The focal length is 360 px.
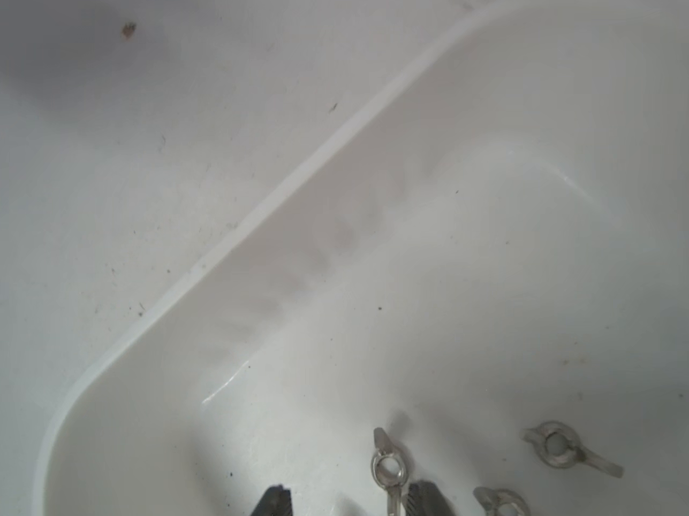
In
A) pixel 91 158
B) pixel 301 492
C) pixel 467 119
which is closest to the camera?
pixel 301 492

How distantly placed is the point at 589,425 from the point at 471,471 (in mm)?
46

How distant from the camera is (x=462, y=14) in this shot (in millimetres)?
177

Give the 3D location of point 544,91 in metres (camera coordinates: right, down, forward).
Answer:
(0.081, -0.063, 0.163)

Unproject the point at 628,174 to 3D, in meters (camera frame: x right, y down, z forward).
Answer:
(0.110, -0.030, 0.156)

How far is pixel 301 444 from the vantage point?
147 mm

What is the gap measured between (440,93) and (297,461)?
162mm

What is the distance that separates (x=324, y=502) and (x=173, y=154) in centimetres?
17.3

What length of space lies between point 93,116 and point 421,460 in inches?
9.41

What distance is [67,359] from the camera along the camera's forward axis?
17.3cm

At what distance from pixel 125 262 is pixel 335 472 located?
0.464ft

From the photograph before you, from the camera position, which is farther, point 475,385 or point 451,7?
point 451,7

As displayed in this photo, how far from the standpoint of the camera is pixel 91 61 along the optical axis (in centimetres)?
20.8

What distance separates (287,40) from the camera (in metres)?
0.190

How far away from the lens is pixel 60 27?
21.7 cm

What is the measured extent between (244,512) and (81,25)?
27.2cm

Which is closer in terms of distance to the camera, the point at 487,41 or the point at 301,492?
the point at 301,492

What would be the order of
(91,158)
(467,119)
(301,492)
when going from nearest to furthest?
(301,492) < (467,119) < (91,158)

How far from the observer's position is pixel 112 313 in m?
0.173

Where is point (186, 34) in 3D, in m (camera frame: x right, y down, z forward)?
(-0.089, -0.115, 0.201)

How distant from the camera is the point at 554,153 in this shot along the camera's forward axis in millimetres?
161

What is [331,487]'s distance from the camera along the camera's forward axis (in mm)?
141

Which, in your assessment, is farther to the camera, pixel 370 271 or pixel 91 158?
pixel 91 158
